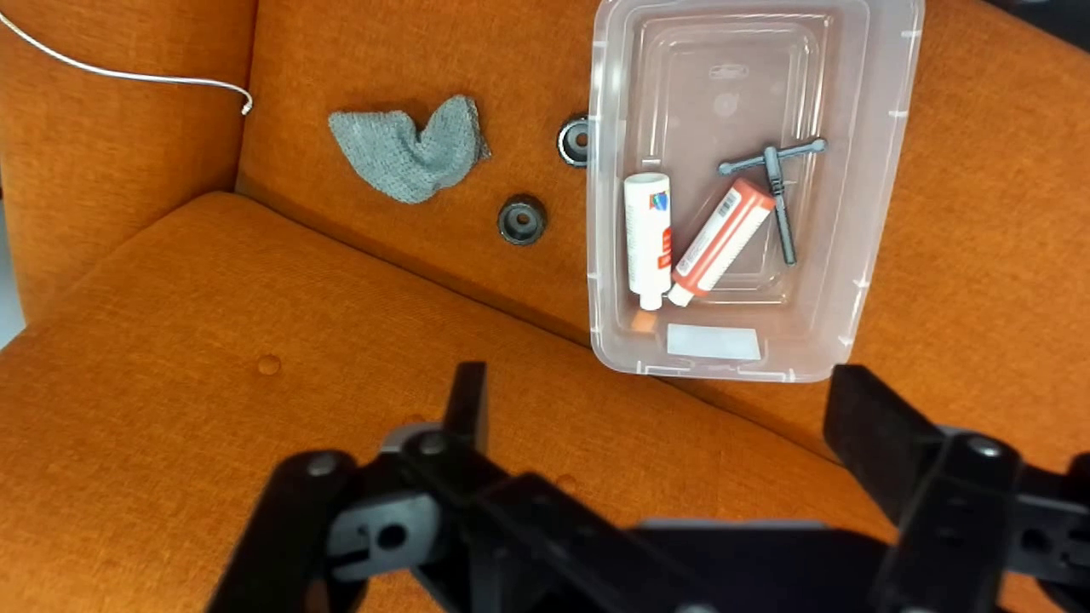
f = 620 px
Operator: What depth does the camera see the grey towel at pixel (409, 152) at in mm? Return JSON.
Robot: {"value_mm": 721}
Operator: How far back from the lens is the red bottle at pixel (724, 243) in mm? Return JSON.
Robot: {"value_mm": 725}
Operator: i need the depth for the white bottle at pixel (648, 235)
[mm] Return JSON.
Robot: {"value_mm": 739}
Operator: What is the true 3D distance from the red bottle at pixel (724, 243) to the grey towel at pixel (409, 152) in mm? Return JSON.
Robot: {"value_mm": 379}
